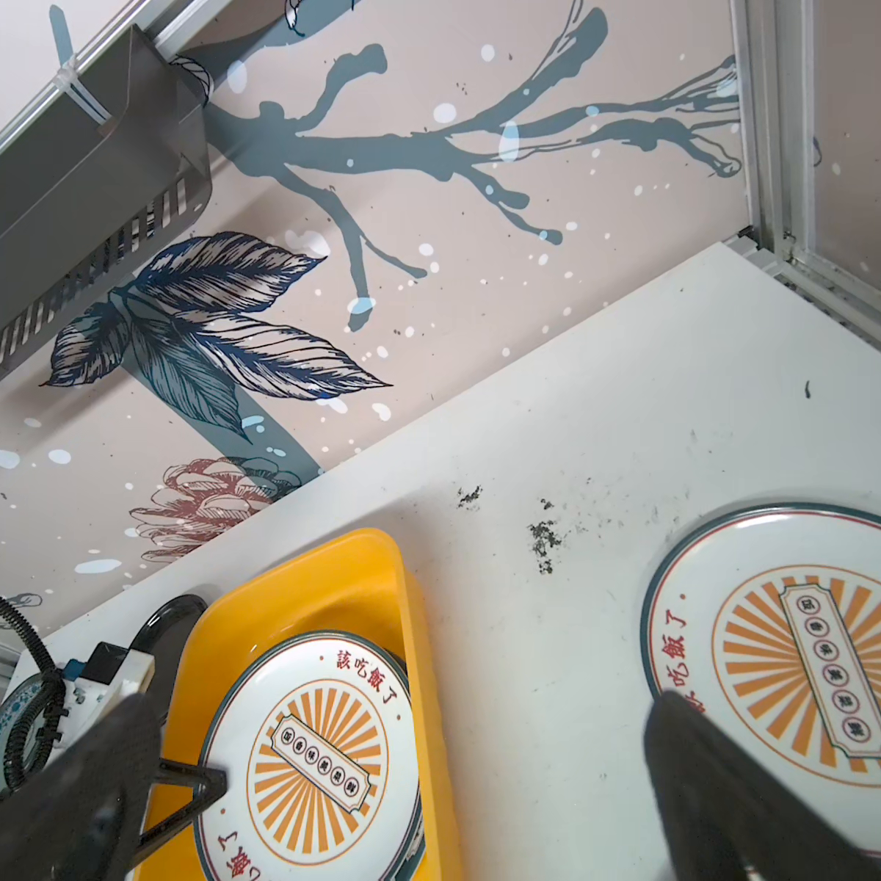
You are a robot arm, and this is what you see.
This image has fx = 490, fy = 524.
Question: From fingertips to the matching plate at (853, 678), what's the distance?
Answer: Around 323 mm to the matching plate at (853, 678).

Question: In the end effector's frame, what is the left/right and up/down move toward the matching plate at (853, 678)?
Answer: It's 253 mm to the right and 151 mm down in the gripper's frame.

